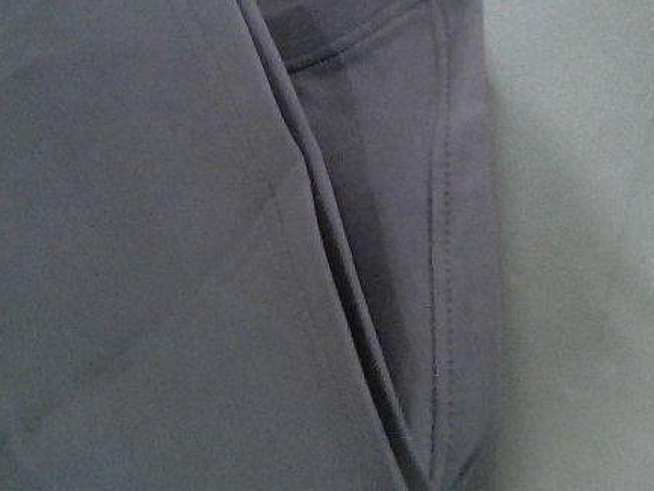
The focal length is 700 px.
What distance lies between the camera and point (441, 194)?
19.6cm

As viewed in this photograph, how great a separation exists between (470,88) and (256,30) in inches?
2.63

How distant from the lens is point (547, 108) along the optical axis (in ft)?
0.651

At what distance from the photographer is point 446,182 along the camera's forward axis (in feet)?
0.643

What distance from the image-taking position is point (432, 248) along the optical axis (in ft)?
0.637

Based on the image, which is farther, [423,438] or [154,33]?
[154,33]

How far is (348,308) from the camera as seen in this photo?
196 millimetres

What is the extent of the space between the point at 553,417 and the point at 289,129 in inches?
4.42

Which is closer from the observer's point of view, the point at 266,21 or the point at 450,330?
the point at 450,330

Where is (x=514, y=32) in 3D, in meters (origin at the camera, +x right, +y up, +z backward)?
(0.055, 0.062, -0.200)

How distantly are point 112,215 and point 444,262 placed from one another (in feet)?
0.343

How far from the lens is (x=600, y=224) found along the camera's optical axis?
0.644 feet

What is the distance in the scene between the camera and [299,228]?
0.664ft

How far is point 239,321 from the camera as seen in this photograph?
0.205m

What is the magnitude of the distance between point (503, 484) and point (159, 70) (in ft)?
0.528

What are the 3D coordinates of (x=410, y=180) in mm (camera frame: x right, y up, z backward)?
(24, 19, -199)

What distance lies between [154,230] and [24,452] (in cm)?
7.8

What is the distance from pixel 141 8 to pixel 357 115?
3.11 inches

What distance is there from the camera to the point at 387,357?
192 millimetres

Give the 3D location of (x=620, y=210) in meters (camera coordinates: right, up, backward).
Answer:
(0.083, 0.010, -0.195)

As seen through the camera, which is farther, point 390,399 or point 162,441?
point 162,441
